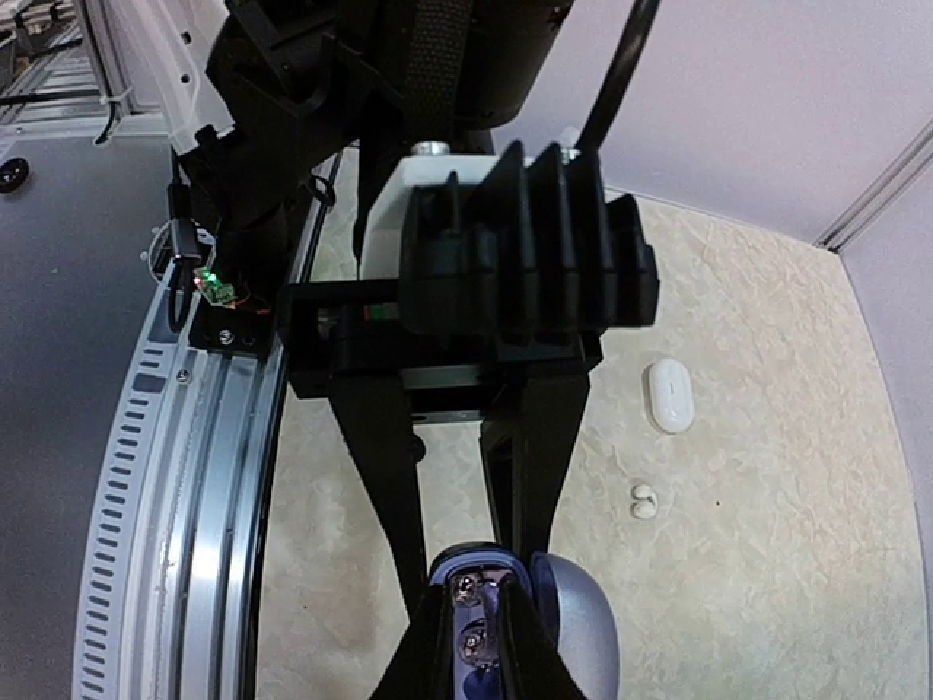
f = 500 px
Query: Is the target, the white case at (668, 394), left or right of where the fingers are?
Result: right
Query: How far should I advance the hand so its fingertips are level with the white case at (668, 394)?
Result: 28.2 cm
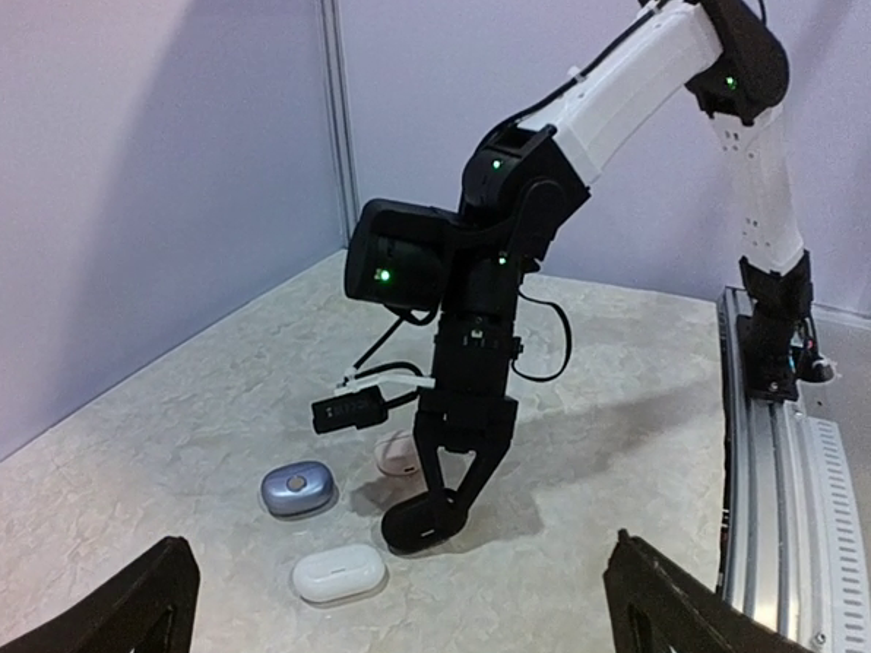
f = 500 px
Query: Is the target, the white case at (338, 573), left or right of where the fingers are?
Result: left
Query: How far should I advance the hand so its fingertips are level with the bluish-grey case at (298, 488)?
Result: 23.1 cm
